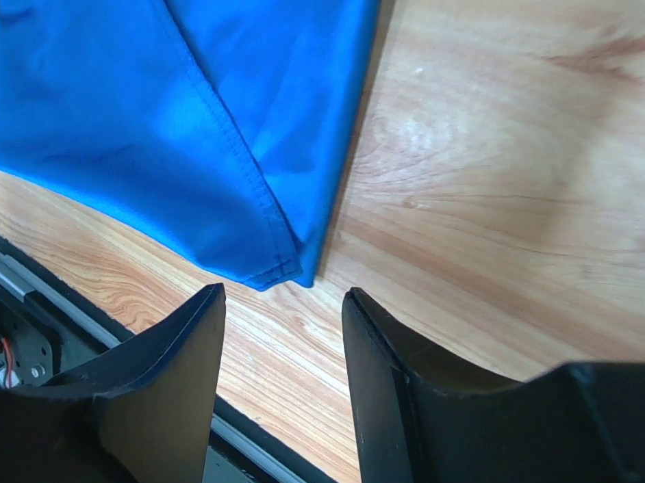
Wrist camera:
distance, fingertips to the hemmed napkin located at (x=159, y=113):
4.4 in.
